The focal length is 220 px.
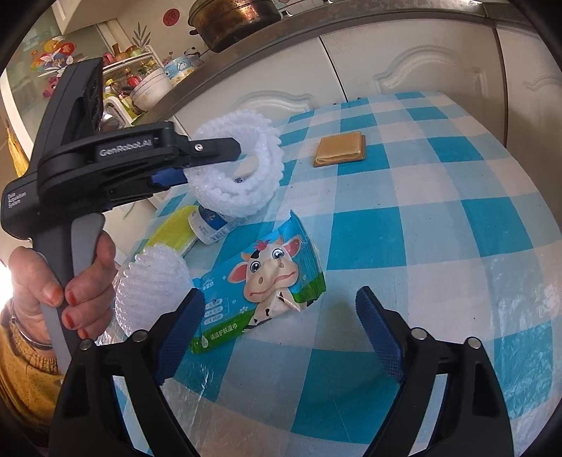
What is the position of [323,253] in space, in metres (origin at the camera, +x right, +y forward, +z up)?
(0.031, 0.163, -0.016)

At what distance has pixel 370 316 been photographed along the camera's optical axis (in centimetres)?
9.2

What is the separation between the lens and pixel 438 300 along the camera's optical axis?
100mm

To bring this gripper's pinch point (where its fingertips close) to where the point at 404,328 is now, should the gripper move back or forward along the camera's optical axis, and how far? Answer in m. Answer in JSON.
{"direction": "back", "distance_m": 0.057}

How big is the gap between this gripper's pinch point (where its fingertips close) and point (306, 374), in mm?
53

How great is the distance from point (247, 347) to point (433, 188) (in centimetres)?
19.6

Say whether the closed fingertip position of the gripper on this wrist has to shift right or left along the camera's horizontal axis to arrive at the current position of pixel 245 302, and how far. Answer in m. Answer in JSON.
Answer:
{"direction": "left", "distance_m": 0.027}

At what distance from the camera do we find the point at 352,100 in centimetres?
36.6

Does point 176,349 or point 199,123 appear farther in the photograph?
point 199,123

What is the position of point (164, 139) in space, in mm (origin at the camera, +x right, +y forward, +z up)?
(-62, 93, 48)

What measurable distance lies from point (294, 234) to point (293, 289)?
44 millimetres

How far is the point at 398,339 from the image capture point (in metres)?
0.067

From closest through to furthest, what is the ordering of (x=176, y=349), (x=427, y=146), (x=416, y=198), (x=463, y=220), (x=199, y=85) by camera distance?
1. (x=176, y=349)
2. (x=463, y=220)
3. (x=416, y=198)
4. (x=427, y=146)
5. (x=199, y=85)

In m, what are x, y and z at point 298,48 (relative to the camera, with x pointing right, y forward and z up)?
(0.030, 0.308, 0.361)

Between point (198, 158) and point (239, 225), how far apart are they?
11.0cm

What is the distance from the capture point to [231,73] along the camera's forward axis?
36.8 cm

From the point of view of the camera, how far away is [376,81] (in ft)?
1.065

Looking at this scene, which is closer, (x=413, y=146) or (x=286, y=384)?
(x=286, y=384)

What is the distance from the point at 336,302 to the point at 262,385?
2.86 inches

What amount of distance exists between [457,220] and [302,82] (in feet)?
1.306

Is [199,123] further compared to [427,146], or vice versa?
[199,123]

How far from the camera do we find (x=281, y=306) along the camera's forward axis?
0.421 feet

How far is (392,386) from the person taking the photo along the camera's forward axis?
8.2 centimetres

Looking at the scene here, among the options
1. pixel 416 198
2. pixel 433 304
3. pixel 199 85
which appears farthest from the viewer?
pixel 199 85

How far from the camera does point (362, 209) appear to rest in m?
0.174

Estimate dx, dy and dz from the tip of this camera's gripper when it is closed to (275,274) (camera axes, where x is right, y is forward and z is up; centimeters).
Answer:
(-0.6, 1.7, 0.8)

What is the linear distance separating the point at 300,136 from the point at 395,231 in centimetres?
24.6
